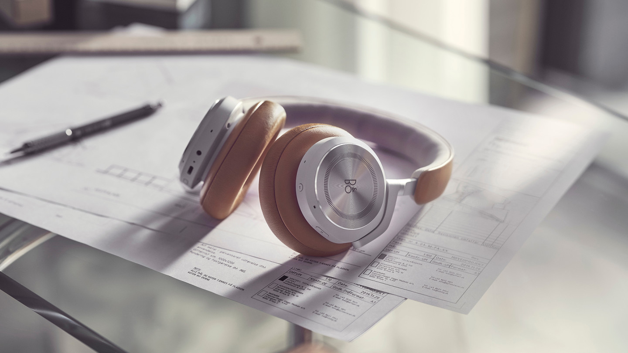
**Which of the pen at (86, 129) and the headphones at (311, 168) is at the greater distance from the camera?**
When the pen at (86, 129) and the headphones at (311, 168) are compared by camera distance, the farther is the pen.

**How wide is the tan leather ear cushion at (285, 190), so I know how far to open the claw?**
The real-world width of the tan leather ear cushion at (285, 190) is close to 79 millimetres.

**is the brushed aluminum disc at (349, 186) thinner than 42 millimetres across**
no

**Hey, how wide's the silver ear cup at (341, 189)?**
The breadth of the silver ear cup at (341, 189) is about 68 millimetres.

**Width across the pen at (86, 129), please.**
The real-world width of the pen at (86, 129) is close to 9 millimetres.

